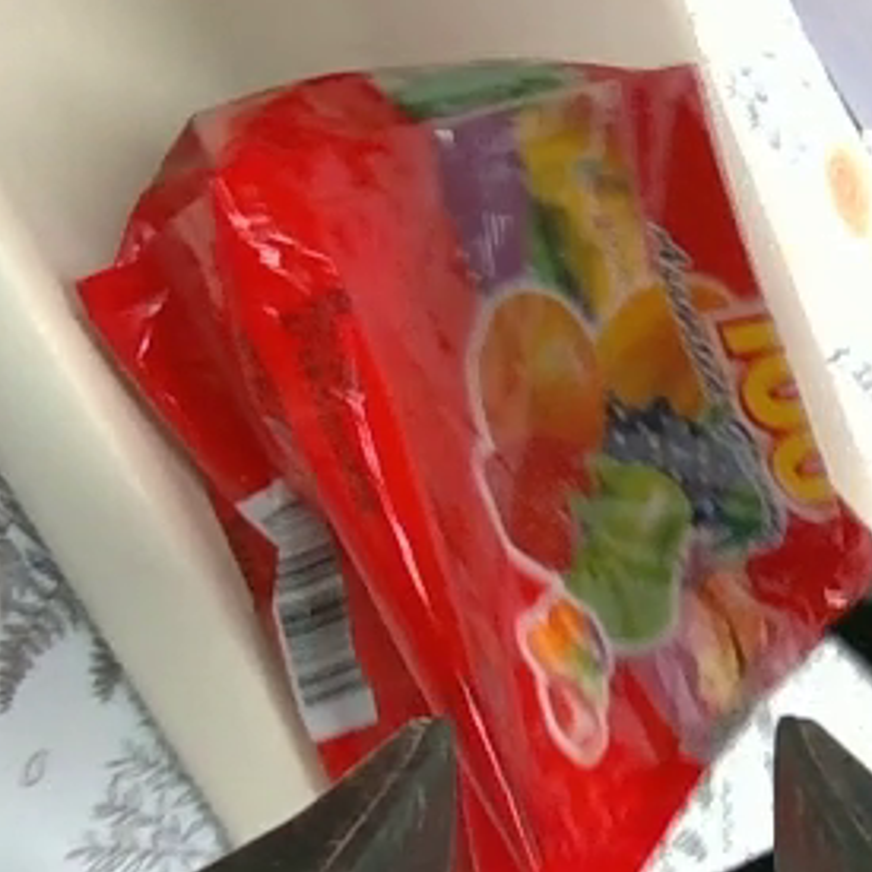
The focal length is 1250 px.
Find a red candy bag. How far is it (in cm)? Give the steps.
Pixel: (442, 318)
Edge pixels: (330, 76), (696, 779)
Size in the image = √((696 - 330)² + (779 - 76)²) = 793 px
Physical size ≈ 13.8 cm
Distance = focal length · physical size / size in the image = 1250 · 13.8 / 793 = 21.8 cm
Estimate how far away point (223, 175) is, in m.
0.175
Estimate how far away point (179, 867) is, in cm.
24.5
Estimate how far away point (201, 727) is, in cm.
23.2
